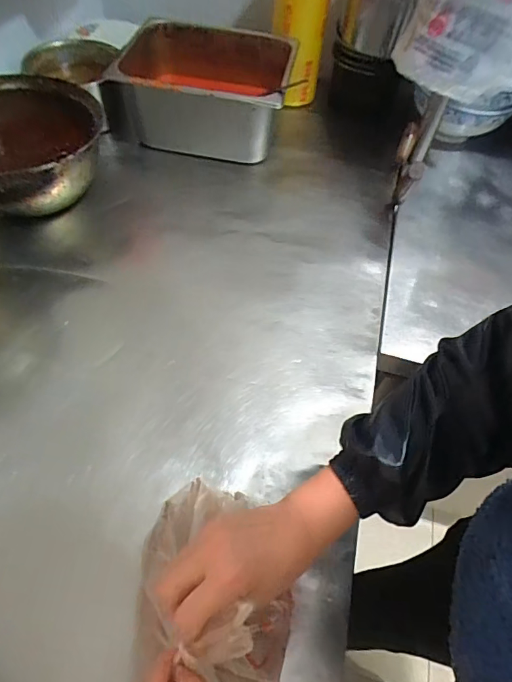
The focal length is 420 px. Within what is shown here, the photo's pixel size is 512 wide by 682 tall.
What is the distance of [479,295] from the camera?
0.678 m

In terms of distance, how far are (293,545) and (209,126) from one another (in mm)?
692

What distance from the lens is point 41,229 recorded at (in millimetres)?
696

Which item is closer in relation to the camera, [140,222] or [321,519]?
[321,519]

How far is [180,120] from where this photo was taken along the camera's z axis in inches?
29.32

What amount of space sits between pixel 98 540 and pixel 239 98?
0.663 meters

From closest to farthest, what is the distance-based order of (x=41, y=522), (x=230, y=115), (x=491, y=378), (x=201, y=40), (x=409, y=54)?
(x=491, y=378) < (x=41, y=522) < (x=409, y=54) < (x=230, y=115) < (x=201, y=40)

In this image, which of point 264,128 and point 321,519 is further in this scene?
point 264,128

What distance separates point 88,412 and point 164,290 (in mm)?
218

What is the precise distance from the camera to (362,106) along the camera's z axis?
0.881 metres

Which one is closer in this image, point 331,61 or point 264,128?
point 264,128

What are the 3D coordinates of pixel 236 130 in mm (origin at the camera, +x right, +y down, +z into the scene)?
(-34, -373, 742)

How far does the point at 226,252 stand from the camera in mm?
709

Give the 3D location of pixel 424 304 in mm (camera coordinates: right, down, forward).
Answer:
(268, -58, 667)

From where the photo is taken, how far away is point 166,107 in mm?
724

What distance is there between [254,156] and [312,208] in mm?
156

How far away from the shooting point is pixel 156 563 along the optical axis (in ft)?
1.291

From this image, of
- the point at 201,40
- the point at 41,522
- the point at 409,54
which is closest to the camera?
the point at 41,522

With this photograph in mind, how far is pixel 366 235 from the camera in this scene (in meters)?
0.740

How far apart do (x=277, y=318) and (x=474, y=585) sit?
0.404m

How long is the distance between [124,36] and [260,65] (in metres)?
0.309

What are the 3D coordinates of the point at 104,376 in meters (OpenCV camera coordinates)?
(-0.208, 0.049, 0.576)

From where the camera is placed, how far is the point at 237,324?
0.635 meters
